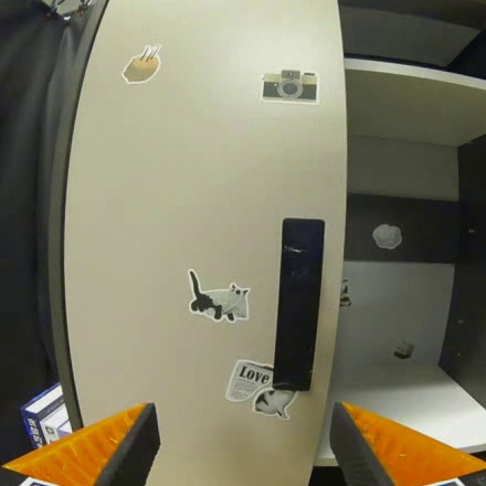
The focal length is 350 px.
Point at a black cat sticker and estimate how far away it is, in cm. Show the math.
Location: (220, 303)
Edge pixels: (191, 291), (248, 309)
Size in the image = sqrt((248 - 191)^2 + (309 - 291)^2) = 60 px
Real size ≈ 4.9 cm
Distance from the camera = focal length * real size / size in the image = 350 * 4.9 / 60 = 28.6 cm
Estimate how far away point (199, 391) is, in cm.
29.5
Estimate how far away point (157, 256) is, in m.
0.288
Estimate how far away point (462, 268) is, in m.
0.497
